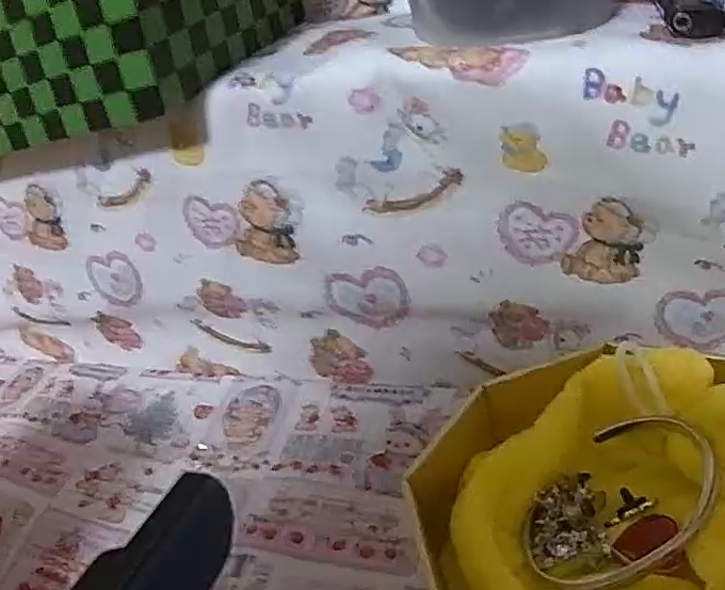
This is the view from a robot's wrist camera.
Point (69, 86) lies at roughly 229 millimeters from the camera.
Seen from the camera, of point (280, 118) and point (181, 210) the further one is point (181, 210).
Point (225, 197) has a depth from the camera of 259 millimeters.
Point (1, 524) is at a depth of 265 millimeters.
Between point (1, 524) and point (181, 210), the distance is 172 millimeters.
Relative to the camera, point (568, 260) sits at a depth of 230 millimeters.
